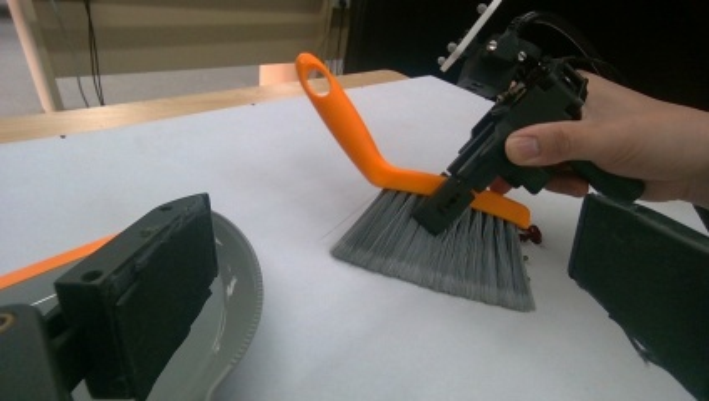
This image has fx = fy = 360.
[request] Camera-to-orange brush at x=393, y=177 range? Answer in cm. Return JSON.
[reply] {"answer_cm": 26}
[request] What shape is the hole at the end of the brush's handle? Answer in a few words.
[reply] An elongated oval
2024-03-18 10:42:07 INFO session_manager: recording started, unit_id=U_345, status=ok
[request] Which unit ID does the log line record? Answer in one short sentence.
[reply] The unit ID is U_345.
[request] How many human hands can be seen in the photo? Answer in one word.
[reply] One
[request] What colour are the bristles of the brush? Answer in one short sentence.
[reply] The bristles are grey.
